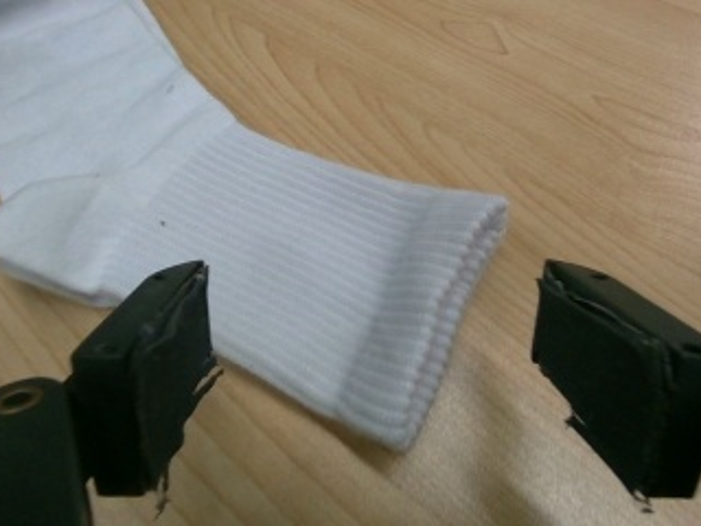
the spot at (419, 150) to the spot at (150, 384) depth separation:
0.102 m
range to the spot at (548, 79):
0.182 m
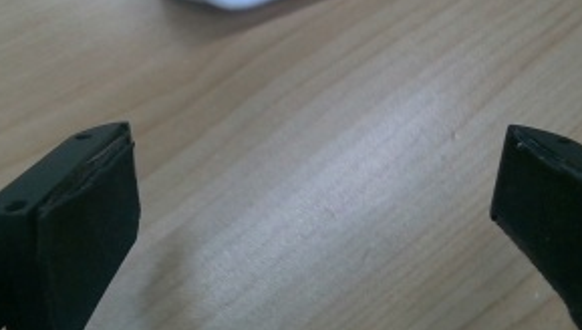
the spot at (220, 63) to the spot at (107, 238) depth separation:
0.067 m
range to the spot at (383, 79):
0.152 m
